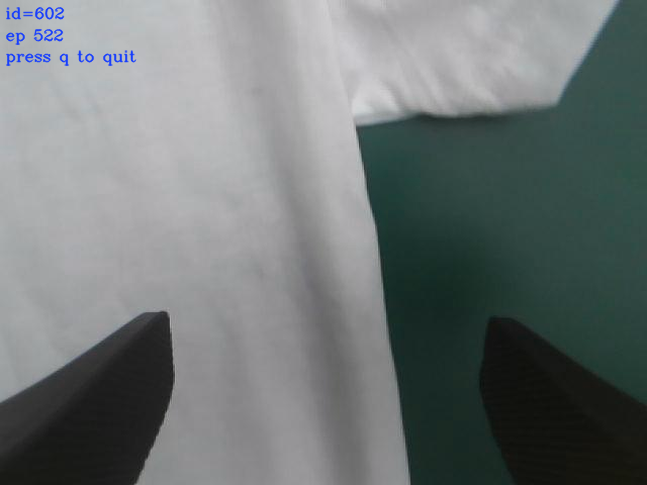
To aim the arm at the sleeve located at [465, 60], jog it 4.4 centimetres to the right and 6.4 centimetres up.
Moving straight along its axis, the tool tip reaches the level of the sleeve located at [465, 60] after 6.5 centimetres.
